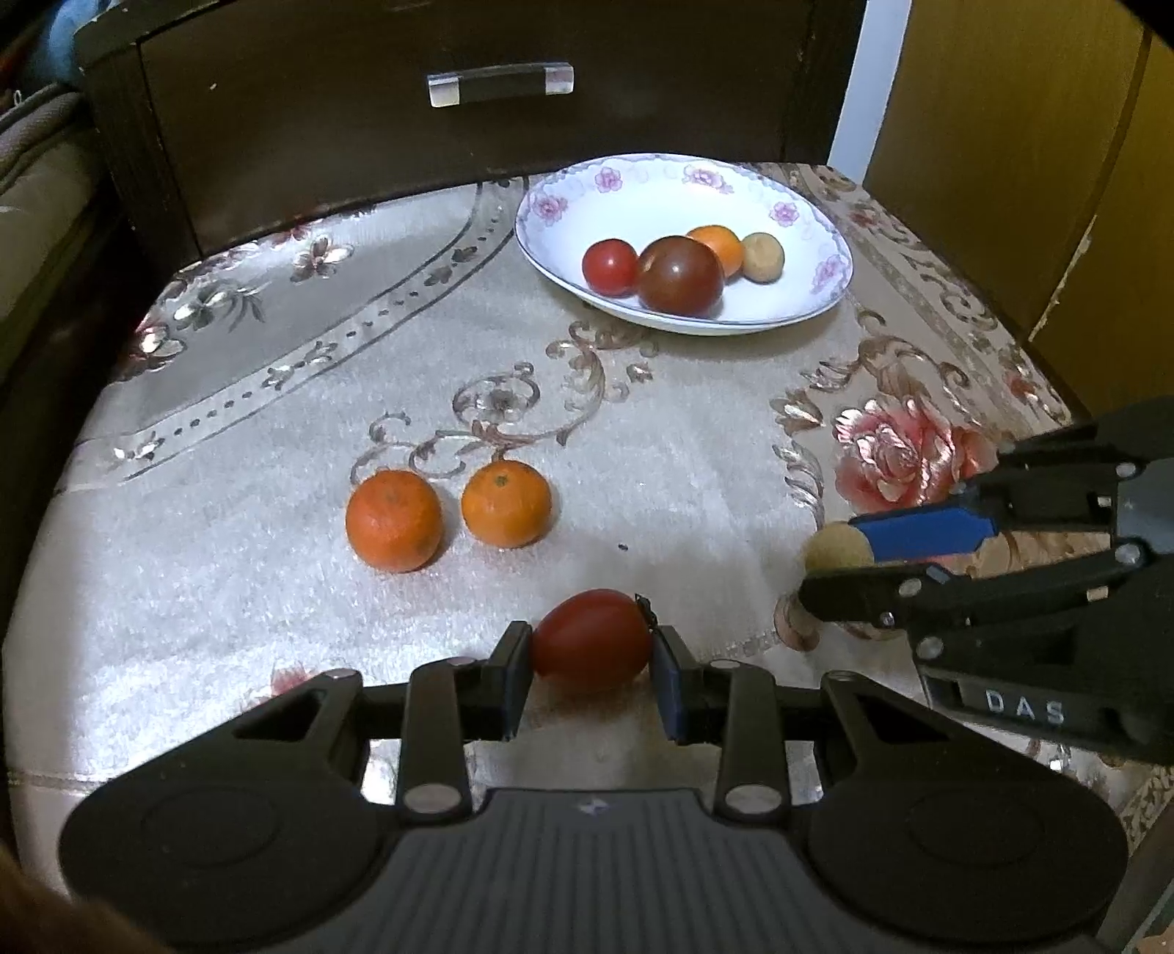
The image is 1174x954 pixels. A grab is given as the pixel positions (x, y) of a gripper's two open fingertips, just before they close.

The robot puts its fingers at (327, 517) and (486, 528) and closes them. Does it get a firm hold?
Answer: No

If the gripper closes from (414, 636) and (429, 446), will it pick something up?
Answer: Yes

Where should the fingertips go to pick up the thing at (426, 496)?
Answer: [[358, 618], [436, 459]]

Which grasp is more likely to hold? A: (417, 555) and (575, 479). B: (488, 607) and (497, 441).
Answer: B

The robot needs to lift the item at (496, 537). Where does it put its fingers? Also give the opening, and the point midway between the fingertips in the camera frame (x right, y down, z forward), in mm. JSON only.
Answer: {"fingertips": [[508, 440], [511, 608]], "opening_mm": 70, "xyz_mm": [-29, 3, 193]}

